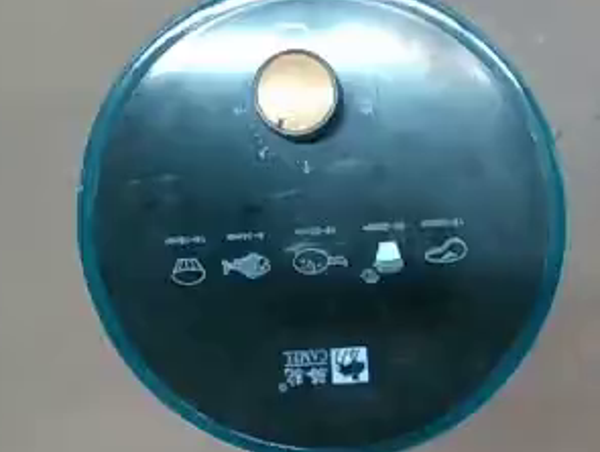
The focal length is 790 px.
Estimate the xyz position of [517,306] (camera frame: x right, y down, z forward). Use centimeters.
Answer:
(9.3, 3.4, 32.9)

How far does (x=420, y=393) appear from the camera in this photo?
0.337m

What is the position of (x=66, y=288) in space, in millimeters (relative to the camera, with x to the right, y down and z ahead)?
(-183, 50, 636)

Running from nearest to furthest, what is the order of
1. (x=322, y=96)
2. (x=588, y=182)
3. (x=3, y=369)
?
(x=322, y=96) → (x=588, y=182) → (x=3, y=369)

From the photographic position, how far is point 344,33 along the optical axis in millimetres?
329

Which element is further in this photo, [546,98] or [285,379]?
[546,98]

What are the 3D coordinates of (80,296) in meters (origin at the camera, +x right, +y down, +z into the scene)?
(-0.172, 0.057, 0.635)

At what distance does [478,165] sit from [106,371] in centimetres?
41.1

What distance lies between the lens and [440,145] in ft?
1.075

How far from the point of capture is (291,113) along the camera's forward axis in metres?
0.315

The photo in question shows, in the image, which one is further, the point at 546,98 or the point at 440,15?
the point at 546,98

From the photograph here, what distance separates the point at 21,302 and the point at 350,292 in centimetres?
39.1

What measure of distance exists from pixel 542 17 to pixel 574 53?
0.116ft

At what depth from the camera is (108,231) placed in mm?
350

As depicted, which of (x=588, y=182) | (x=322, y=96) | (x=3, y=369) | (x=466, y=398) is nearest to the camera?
(x=322, y=96)

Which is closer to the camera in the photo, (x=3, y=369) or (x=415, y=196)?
(x=415, y=196)

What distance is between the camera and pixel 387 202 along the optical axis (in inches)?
13.07

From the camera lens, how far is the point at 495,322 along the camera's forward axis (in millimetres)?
331

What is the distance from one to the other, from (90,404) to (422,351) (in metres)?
0.389

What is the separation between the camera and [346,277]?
33.7cm

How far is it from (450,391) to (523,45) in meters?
0.325

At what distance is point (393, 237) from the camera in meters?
0.333

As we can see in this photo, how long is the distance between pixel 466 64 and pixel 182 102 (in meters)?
0.120
